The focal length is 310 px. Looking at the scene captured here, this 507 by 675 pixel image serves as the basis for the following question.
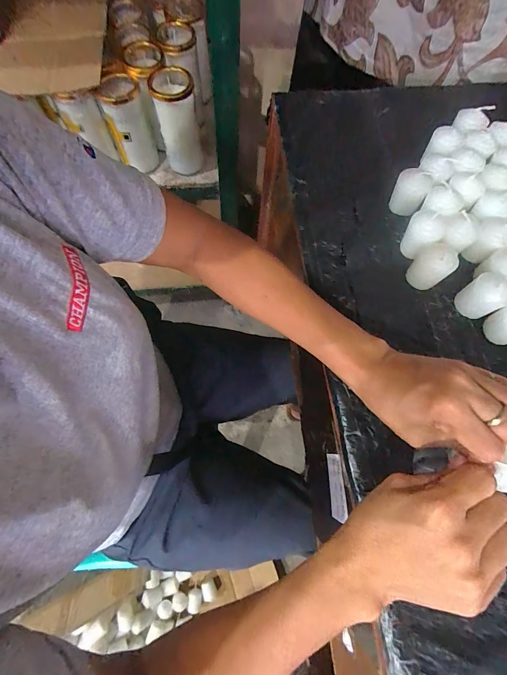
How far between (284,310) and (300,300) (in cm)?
1.9

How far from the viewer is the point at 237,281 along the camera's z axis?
314 millimetres

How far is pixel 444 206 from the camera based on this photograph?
33.5cm

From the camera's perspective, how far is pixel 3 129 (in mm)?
182

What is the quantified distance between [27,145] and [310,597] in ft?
1.19

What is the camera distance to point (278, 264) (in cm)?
31.2

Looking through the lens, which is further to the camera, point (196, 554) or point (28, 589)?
point (196, 554)

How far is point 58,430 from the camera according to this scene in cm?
22.1

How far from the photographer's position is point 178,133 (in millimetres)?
540

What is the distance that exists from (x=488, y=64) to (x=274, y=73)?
612 millimetres

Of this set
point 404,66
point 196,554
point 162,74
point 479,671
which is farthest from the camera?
point 404,66

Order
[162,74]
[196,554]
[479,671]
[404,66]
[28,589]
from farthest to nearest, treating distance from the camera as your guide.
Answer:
[404,66] > [162,74] > [196,554] > [479,671] > [28,589]

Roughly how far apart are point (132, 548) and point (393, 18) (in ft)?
3.23

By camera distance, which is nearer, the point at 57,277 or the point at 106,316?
the point at 57,277

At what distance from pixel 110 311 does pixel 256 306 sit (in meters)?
0.14

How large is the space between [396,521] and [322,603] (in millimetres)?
82

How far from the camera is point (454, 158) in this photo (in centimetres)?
36.2

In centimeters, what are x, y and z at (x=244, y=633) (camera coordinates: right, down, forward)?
(-0.7, 22.4, 23.7)

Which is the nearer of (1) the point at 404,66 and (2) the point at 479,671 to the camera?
(2) the point at 479,671

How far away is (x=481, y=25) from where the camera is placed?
0.46m

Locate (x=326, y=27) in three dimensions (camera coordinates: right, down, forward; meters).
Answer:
(0.166, -0.708, 0.715)

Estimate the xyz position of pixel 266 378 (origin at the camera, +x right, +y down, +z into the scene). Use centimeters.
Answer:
(2.2, 7.0, 53.1)

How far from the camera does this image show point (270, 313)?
0.32 m
